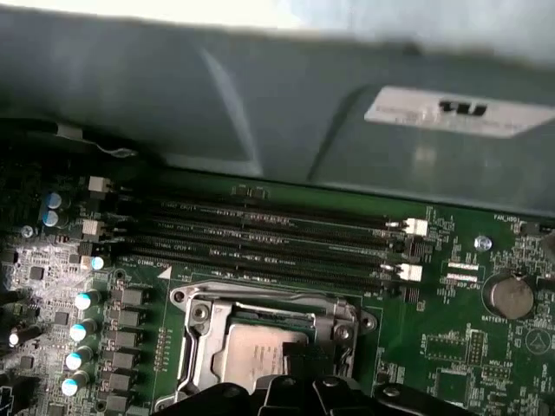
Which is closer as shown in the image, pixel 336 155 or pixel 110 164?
pixel 336 155

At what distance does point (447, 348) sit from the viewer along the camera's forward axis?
16.8 cm

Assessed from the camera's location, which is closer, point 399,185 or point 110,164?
point 399,185

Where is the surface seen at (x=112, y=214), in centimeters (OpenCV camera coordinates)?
(-8.0, 0.1, 16.5)

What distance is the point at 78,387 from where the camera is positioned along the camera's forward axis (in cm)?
16.4

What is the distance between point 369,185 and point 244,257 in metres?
0.069

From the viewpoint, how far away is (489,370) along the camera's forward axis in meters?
0.167

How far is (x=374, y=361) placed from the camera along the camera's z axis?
16.8 centimetres

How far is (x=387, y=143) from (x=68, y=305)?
0.172 meters

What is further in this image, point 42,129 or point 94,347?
point 94,347

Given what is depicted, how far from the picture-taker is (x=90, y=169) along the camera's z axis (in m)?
0.176

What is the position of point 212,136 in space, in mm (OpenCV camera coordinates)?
(-21, -25, 111)

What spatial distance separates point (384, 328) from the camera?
169 millimetres

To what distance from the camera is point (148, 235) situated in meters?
0.172

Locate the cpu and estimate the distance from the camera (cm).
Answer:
(256, 355), 16.1 cm

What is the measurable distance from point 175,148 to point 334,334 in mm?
111

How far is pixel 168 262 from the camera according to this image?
0.172 m

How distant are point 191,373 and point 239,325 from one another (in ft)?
0.112
